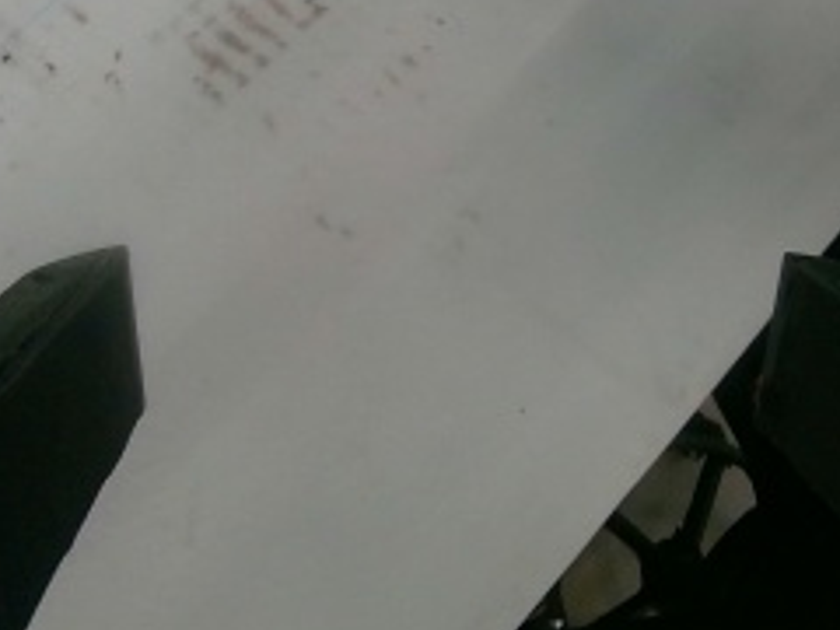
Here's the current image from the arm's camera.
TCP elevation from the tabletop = 7.3 inches
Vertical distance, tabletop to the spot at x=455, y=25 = 0.0 inches
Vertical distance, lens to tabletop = 11.7 inches
